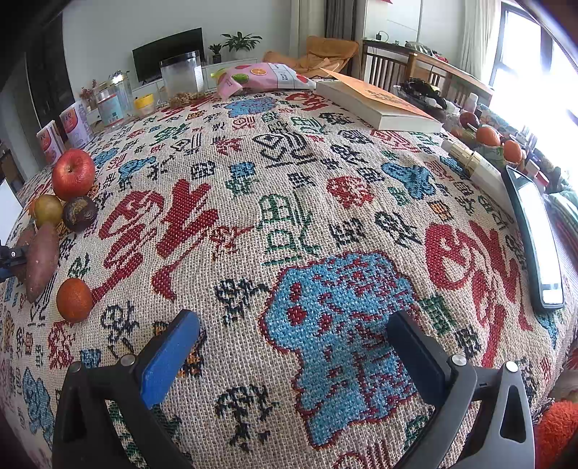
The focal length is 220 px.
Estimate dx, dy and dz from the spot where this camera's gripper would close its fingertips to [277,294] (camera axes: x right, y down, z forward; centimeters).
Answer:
(-0.9, -1.2, -1.1)

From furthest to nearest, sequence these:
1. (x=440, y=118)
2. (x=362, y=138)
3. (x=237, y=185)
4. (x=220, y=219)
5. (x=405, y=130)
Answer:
(x=440, y=118)
(x=405, y=130)
(x=362, y=138)
(x=237, y=185)
(x=220, y=219)

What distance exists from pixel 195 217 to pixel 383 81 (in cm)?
212.7

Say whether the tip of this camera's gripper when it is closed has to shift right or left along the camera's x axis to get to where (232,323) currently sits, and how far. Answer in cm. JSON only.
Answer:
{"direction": "left", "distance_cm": 3.2}

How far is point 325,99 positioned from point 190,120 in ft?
0.765

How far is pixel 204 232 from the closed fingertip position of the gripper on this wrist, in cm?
7.9

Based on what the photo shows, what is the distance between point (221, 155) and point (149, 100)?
34.5cm

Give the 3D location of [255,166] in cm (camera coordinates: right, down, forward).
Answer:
(-3.3, -7.5, 19.1)

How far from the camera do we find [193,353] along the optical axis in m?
0.097

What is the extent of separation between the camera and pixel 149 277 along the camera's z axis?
0.121 meters

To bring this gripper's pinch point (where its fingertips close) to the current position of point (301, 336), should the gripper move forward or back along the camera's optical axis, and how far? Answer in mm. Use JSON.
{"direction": "back", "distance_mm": 25}

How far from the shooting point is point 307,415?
0.081 meters

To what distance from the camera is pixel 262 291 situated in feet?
0.390

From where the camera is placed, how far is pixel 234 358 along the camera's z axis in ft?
0.317

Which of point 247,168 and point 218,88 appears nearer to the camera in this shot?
point 247,168

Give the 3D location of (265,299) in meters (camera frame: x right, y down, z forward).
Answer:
(-0.014, 0.028, 0.116)

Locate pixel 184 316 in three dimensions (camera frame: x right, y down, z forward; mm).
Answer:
(-51, 33, 94)

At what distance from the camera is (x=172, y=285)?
120 millimetres

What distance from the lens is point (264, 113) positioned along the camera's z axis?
271 millimetres

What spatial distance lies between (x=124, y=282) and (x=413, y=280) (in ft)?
0.618

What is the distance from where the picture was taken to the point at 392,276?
0.123m

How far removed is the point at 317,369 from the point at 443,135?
1.273 ft

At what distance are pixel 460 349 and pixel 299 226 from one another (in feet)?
0.420

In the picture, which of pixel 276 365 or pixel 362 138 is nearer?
pixel 276 365

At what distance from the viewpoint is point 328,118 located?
26.2cm

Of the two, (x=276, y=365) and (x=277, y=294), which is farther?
(x=277, y=294)

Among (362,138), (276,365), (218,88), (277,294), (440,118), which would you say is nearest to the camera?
(276,365)
